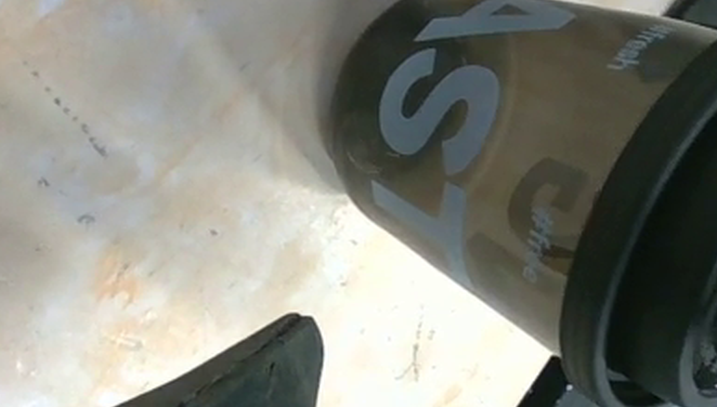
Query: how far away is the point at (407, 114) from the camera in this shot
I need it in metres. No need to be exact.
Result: Estimated at 0.18 m.
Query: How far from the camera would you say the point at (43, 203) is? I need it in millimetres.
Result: 167 mm from the camera.
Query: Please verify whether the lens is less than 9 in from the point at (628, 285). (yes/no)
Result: yes
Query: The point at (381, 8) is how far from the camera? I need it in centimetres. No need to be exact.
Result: About 21 cm from the camera.
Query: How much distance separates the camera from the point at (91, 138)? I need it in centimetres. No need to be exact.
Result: 17 cm or so.
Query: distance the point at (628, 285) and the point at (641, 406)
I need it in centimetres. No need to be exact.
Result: It's about 3 cm.
